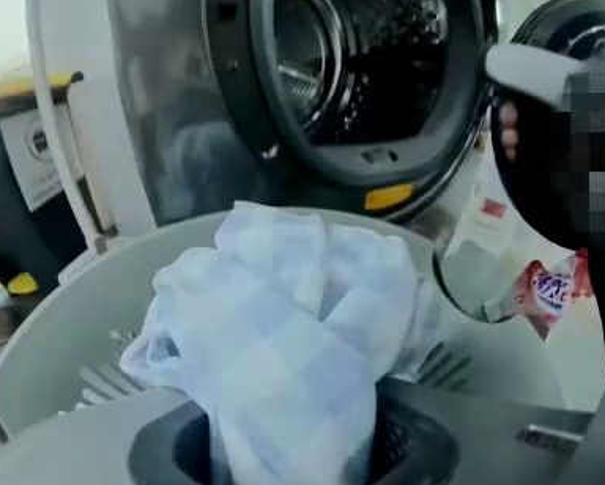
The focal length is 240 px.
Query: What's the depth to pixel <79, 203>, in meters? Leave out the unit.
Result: 0.367
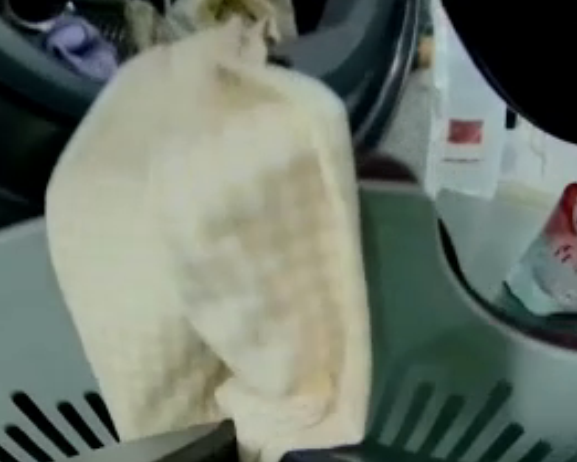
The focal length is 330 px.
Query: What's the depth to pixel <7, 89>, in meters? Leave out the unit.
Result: 0.090
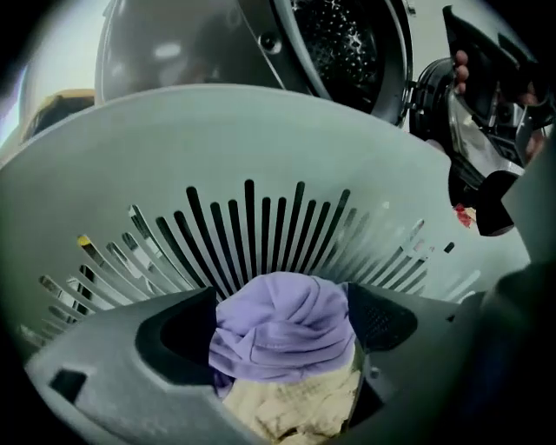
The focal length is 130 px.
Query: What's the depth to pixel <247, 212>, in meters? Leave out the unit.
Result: 0.101
